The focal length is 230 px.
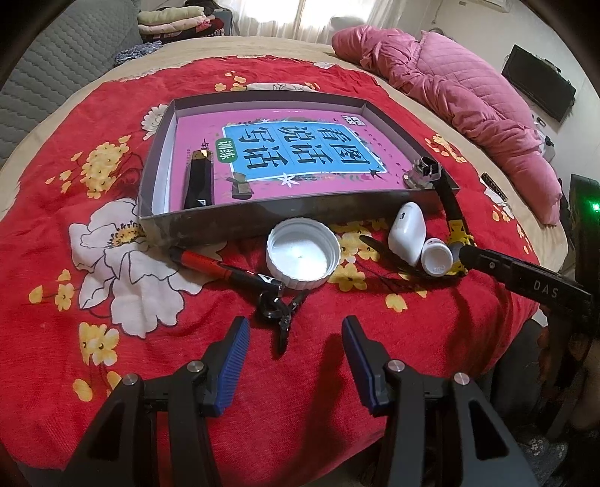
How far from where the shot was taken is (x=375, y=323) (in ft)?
0.469

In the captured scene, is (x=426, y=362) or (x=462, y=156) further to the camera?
(x=462, y=156)

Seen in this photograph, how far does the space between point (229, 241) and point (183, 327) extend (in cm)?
7.1

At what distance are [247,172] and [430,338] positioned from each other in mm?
204

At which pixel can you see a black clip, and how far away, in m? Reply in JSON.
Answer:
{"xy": [283, 315], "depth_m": 0.125}

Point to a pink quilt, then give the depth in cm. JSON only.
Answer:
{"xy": [450, 94], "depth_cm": 48.4}

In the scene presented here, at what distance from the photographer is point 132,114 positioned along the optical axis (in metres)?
0.228

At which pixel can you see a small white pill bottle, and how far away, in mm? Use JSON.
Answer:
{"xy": [436, 259], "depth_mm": 154}

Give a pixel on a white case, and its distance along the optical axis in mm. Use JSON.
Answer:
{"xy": [407, 232], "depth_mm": 165}

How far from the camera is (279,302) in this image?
127mm

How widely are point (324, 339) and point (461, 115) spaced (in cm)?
82.0

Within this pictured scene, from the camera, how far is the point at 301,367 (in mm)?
121

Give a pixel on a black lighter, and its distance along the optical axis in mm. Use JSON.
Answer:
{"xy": [199, 183], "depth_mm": 146}

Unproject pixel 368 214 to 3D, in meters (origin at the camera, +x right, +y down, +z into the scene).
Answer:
(0.061, -0.041, 0.190)

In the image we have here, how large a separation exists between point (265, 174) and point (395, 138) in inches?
8.31

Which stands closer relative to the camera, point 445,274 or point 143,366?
point 143,366

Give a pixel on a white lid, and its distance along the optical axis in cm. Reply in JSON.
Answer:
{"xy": [301, 252], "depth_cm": 15.9}

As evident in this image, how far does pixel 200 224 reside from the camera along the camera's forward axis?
5.34 inches

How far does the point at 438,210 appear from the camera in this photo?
223 mm

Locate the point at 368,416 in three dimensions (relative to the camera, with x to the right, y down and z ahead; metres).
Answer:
(0.043, 0.093, 0.110)

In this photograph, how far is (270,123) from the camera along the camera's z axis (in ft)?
0.815

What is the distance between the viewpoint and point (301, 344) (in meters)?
0.128

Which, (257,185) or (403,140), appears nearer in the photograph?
(257,185)
